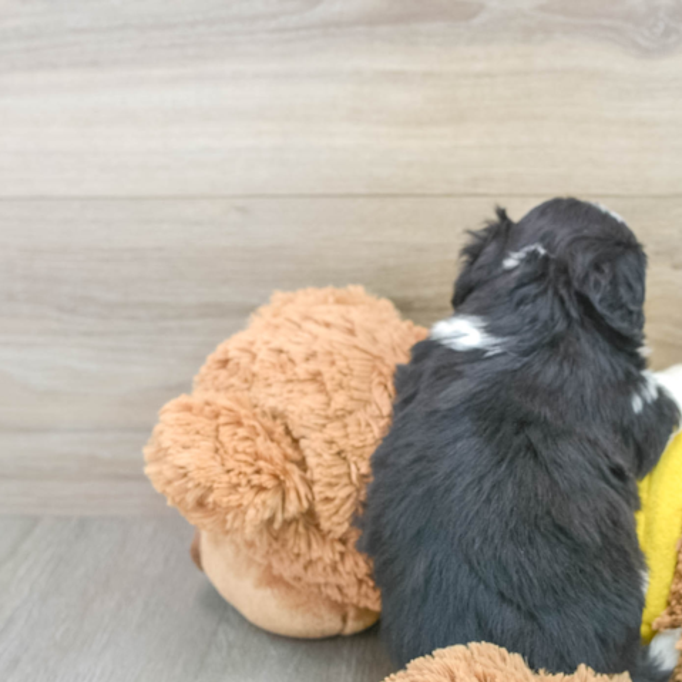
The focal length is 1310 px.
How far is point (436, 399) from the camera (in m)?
0.564
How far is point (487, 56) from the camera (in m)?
0.654
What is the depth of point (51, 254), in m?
0.712
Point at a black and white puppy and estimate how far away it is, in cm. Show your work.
Location: (523, 454)
Edges: (497, 642), (561, 198)
Apparent size = sqrt((561 - 497)^2 + (642 - 198)^2) = 449 px
True size: about 19.1 cm
Distance = focal length * true size / apparent size = 1310 * 19.1 / 449 = 55.7 cm
